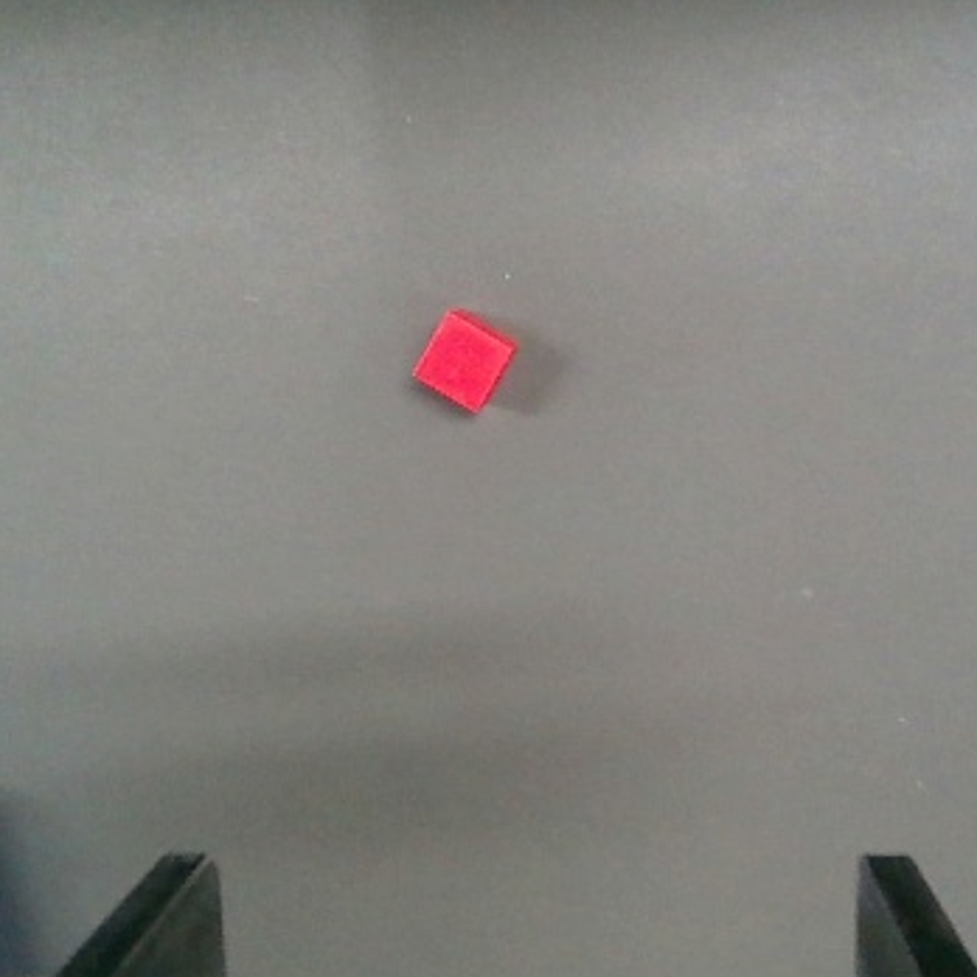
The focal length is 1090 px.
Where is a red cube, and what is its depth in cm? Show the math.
Location: (464, 360)
Edge pixels: (444, 393), (486, 324)
Apparent span = √((486 - 444)² + (393 - 324)²) = 81 px
Real span ≈ 3.8 cm
Distance from the camera = focal length · real span / apparent span = 1090 · 3.8 / 81 = 51.1 cm
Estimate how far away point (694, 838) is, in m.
0.585
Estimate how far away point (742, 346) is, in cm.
53.8
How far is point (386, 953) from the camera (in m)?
0.605
